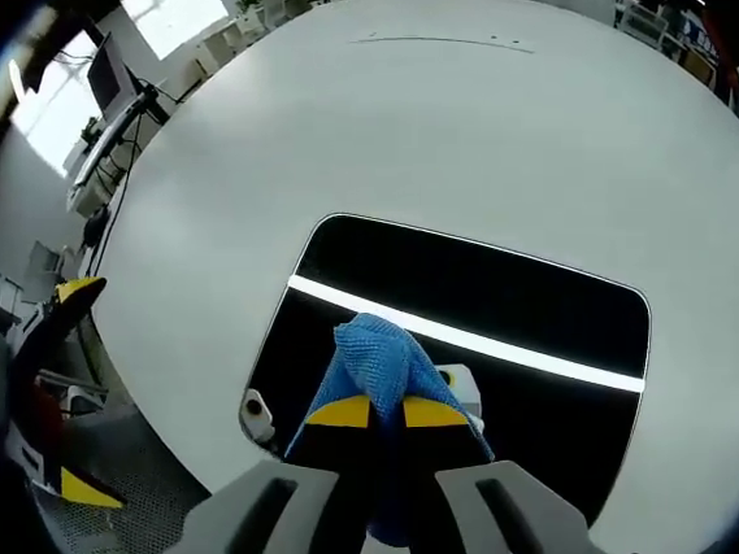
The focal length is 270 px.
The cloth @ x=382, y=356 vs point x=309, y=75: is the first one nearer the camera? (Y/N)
Y.
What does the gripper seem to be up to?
Possibly wiping a shiny black panel
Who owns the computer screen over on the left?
I can't tell from the photo who owns it.
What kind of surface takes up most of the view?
It's a large, smooth white tabletop.
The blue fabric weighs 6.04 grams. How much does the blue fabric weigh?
6.04 grams
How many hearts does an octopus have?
An octopus has three hearts.
